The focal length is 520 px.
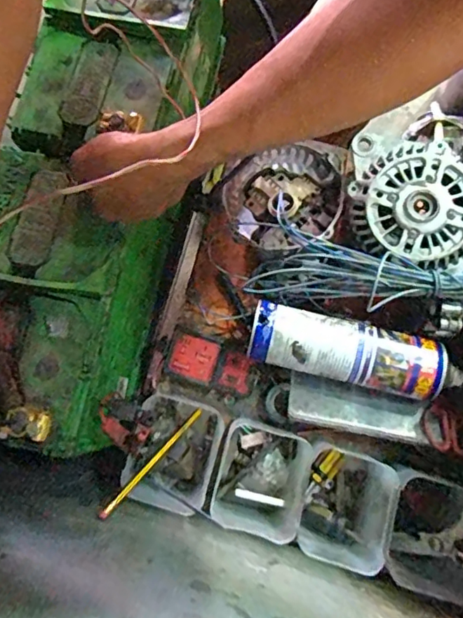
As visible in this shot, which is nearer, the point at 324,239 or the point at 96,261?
the point at 96,261

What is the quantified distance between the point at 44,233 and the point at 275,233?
26.0cm

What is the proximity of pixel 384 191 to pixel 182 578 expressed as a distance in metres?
0.40

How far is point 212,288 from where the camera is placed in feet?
2.13

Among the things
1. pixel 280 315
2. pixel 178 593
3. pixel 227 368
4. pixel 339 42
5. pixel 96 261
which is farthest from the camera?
pixel 227 368

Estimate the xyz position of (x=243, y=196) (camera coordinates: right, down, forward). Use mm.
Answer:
(15, -141, 633)

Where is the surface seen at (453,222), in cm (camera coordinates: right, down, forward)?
(22.7, -9.0, 53.5)

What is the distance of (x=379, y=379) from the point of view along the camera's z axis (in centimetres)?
55.4

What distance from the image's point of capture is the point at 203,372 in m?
0.62

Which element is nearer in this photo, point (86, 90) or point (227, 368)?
point (86, 90)

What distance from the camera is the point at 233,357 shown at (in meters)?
0.62

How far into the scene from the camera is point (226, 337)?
2.084ft

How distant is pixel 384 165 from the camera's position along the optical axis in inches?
21.57

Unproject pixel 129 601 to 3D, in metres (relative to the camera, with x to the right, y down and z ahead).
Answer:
(-0.068, 0.190, 0.362)

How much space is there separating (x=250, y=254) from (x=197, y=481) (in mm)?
271

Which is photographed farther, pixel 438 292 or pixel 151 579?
pixel 438 292

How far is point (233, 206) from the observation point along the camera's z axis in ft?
2.07

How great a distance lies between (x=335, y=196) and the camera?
2.000ft

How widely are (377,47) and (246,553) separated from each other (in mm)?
460

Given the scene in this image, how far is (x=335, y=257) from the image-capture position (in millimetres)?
558

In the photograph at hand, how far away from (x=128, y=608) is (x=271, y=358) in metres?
0.27

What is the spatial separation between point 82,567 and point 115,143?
1.039 ft

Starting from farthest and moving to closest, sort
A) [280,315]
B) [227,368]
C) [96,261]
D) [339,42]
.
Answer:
[227,368] → [280,315] → [96,261] → [339,42]
